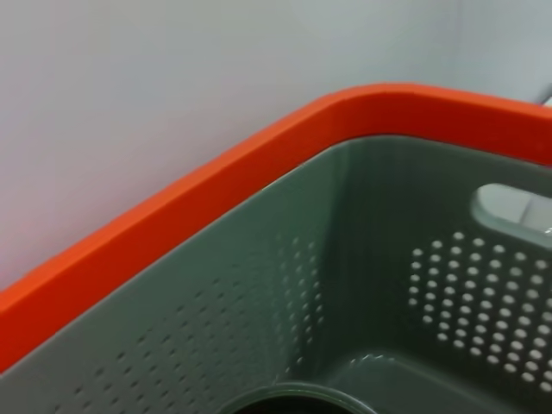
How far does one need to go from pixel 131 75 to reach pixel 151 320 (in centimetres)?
10.4

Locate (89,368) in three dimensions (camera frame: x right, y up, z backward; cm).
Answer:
(-7.3, -6.4, -21.3)

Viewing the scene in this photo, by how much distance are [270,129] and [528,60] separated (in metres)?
0.406

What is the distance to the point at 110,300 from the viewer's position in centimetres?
20.8

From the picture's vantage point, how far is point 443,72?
16.38 inches

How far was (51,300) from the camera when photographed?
0.623 feet

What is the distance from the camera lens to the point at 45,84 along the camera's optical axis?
195 millimetres

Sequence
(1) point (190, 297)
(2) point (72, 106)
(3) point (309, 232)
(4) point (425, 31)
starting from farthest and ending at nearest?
(4) point (425, 31)
(3) point (309, 232)
(1) point (190, 297)
(2) point (72, 106)

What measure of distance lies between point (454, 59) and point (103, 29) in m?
0.307

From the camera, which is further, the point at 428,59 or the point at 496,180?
the point at 428,59

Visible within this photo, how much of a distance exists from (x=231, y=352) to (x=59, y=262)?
0.118m

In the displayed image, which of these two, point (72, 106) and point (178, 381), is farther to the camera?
point (178, 381)

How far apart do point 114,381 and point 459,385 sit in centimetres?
21.3

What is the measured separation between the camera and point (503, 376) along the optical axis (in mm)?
307

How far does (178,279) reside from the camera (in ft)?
0.754

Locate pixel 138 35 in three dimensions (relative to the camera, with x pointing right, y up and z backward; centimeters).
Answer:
(-5.3, 7.1, -21.4)

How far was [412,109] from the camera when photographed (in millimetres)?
250

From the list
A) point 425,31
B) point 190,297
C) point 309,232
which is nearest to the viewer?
point 190,297

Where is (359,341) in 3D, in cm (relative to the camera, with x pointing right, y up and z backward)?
(6.0, -8.9, -35.5)

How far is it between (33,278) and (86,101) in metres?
0.071

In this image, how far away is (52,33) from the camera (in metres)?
0.190

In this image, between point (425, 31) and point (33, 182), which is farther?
point (425, 31)

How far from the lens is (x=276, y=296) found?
0.945ft
